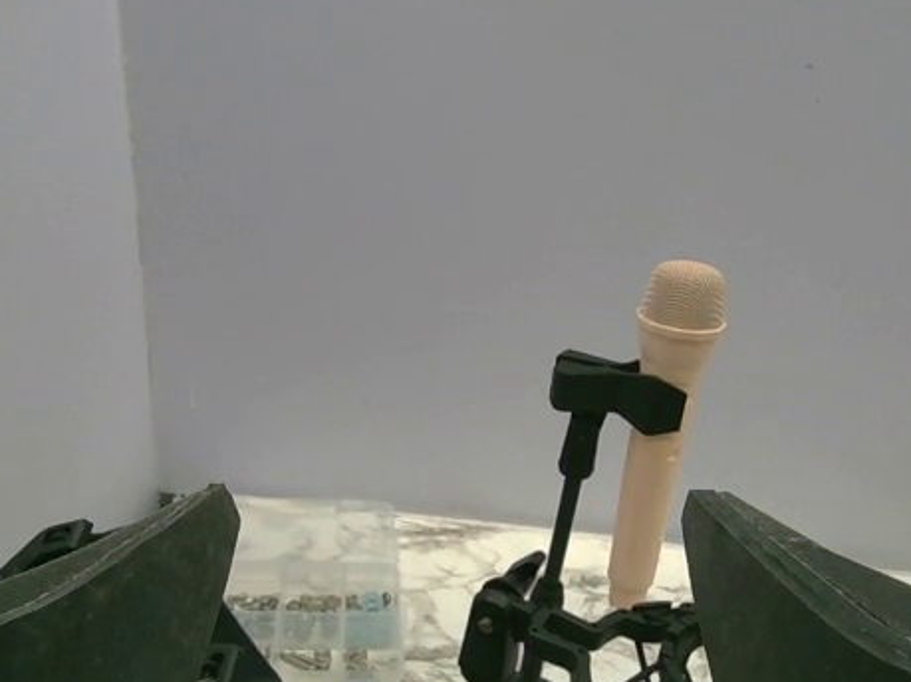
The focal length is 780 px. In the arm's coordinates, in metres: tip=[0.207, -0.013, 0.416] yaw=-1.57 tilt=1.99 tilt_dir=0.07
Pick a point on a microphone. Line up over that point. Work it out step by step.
Microphone: at (683, 306)
Going straight down, the gripper lands: below the picture
Error right in the picture ≈ 0.112 m
Error up in the picture ≈ 0.280 m
Picture right, in the arm's axes = (cos(yaw), sin(yaw)) = (cos(-1.57), sin(-1.57)) = (0.001, -1.000)
Picture up, in the arm's axes = (-sin(yaw), cos(yaw)) = (1.000, 0.001)
Move = error right * picture right + error up * picture up = 0.112 * (0.001, -1.000) + 0.280 * (1.000, 0.001) = (0.280, -0.112) m
Target = tip + move = (0.207, -0.013) + (0.280, -0.112) = (0.487, -0.125) m
Distance to move = sqrt(0.280^2 + (-0.112)^2) = 0.302 m
Already lined up (within 0.02 m)? 0.302 >= 0.02, so no
